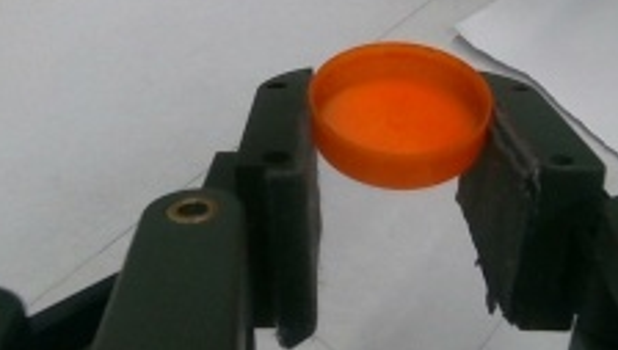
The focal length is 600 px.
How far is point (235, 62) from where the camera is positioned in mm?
208

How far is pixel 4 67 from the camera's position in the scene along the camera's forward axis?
0.207 m

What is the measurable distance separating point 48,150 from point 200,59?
57 mm

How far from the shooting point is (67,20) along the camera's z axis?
0.220m

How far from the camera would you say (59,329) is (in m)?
0.073

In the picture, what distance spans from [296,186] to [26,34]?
17.6 cm

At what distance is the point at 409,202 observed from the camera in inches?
6.93

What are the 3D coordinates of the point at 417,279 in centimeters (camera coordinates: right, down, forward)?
(3.0, 2.9, 16.2)

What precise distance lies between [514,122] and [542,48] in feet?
0.448

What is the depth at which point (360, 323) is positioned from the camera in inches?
6.10

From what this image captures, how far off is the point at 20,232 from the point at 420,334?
113 mm

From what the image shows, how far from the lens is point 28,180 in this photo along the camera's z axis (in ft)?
0.595

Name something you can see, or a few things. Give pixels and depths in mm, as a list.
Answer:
- orange cap [401, 111]: 86 mm

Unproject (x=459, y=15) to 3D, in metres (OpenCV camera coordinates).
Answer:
(0.056, -0.060, 0.221)

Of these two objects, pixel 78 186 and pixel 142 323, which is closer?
pixel 142 323

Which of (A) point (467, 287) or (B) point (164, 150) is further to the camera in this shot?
(B) point (164, 150)

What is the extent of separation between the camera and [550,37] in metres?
0.213

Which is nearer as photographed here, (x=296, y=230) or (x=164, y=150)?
(x=296, y=230)
